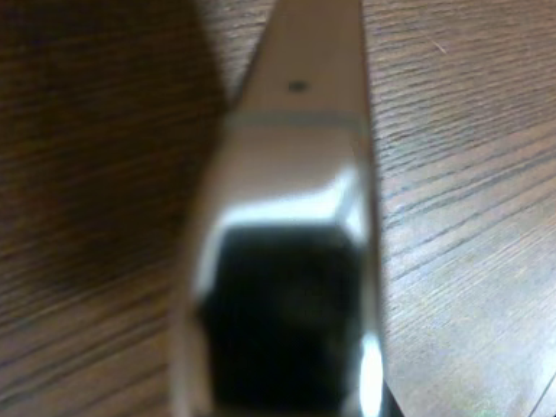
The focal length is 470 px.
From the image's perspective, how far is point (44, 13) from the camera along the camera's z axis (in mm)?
75

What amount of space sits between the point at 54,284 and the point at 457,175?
0.116m

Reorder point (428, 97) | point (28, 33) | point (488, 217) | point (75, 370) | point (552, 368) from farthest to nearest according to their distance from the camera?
point (552, 368), point (488, 217), point (428, 97), point (75, 370), point (28, 33)

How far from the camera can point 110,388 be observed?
104 millimetres

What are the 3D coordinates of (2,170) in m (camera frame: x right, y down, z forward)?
(-0.043, -0.006, 0.079)

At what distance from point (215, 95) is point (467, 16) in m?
0.078

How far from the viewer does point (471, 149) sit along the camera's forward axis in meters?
0.147

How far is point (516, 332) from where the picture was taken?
8.72 inches

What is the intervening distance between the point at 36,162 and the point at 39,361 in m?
0.039

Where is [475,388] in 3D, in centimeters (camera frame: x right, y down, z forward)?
(9.6, 8.7, 21.6)

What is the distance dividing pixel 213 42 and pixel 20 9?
0.100ft

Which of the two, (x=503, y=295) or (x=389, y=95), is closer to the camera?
(x=389, y=95)

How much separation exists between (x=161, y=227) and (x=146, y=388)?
0.039 metres

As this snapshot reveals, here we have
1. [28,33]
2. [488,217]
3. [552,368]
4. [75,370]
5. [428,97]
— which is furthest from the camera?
[552,368]

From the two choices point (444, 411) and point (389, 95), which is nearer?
point (389, 95)

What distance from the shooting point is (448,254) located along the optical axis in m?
0.161

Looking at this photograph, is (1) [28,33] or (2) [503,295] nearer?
(1) [28,33]

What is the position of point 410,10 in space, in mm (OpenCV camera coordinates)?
(33, -49, 113)

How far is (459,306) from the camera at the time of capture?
178mm

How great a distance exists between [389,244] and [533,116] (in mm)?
77

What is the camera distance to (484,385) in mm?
221

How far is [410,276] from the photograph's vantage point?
15.2cm

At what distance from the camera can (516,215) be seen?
179 mm
